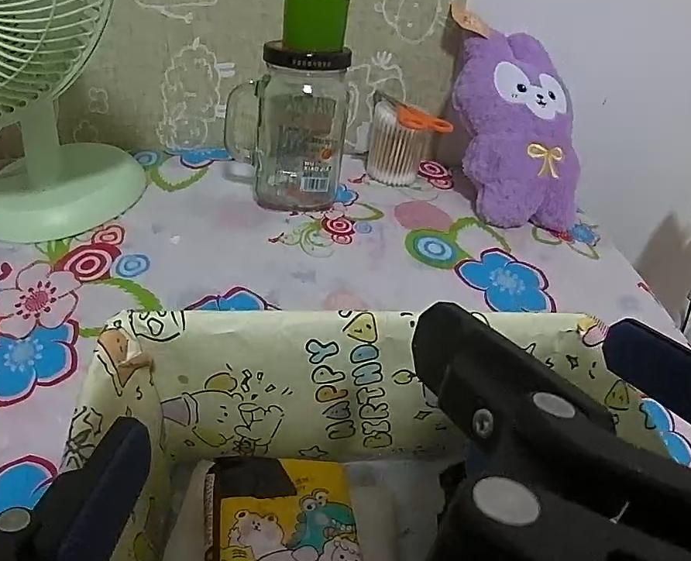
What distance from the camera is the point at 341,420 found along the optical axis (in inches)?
7.39

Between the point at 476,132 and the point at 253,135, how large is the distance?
22.8cm

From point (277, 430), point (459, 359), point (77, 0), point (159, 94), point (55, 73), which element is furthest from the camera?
point (159, 94)

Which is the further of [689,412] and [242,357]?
[242,357]

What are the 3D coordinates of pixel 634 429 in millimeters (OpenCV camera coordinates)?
(109, 54, 148)

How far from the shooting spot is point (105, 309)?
28.6cm

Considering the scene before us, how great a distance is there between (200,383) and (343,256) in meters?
0.218

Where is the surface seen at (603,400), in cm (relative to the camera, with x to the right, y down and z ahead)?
(10.4, 4.7, 16.7)

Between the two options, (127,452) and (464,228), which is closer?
(127,452)

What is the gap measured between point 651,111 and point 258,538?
28.22 inches

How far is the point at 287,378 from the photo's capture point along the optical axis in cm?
16.9

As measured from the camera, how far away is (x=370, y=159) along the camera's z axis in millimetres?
485

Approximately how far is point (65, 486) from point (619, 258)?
1.667 ft

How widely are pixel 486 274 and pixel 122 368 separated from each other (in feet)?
0.997

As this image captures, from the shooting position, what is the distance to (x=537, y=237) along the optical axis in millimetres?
443

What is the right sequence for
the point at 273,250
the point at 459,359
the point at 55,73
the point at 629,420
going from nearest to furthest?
1. the point at 459,359
2. the point at 629,420
3. the point at 55,73
4. the point at 273,250

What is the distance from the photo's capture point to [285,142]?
1.223 ft

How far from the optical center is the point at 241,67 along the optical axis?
46.0 cm

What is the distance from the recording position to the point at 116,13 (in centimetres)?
39.4

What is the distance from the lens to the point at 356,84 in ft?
1.619

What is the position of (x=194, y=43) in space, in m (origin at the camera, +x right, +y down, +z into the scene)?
(-0.151, -0.248, 0.433)

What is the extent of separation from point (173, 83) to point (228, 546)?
464 millimetres

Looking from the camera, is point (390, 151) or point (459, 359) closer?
point (459, 359)
